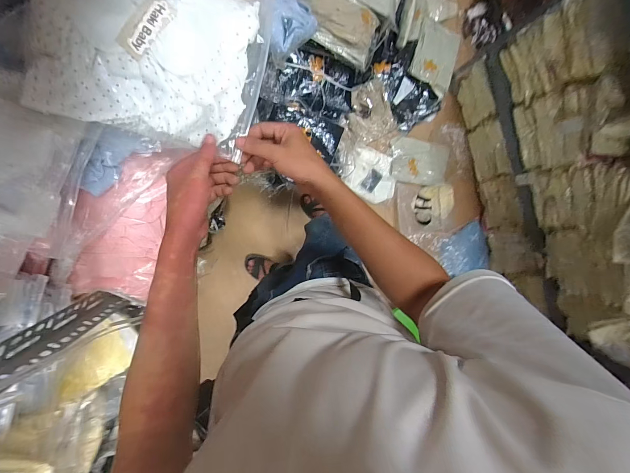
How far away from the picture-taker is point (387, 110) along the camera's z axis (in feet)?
4.34

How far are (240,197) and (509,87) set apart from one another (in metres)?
1.12

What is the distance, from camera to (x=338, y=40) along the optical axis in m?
0.90

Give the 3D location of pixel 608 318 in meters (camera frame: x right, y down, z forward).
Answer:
(0.901, 0.251, 0.916)

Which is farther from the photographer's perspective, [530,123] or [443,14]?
[443,14]

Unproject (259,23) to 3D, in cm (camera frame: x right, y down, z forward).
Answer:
(-8.1, -31.0, 43.4)

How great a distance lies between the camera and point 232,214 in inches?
53.87

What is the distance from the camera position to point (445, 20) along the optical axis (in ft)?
4.33

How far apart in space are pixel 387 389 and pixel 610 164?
1.02 m

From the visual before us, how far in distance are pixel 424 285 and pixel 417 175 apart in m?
1.08

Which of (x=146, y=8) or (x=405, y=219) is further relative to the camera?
(x=405, y=219)

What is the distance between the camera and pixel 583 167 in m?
0.91

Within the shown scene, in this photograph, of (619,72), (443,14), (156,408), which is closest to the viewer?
(156,408)

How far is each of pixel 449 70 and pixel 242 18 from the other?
1169 mm

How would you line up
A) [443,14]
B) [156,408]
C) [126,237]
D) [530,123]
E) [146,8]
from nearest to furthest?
[156,408] < [146,8] < [126,237] < [530,123] < [443,14]

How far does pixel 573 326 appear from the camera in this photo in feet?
3.68

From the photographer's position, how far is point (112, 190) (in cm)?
50.8

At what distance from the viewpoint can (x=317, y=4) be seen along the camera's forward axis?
3.017 ft

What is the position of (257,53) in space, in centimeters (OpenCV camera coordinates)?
(-8.4, -26.7, 43.6)

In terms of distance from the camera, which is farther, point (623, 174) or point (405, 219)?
point (405, 219)

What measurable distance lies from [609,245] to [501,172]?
18.84 inches

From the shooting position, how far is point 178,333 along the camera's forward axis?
37.2 centimetres

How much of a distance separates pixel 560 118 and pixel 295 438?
1.16 meters
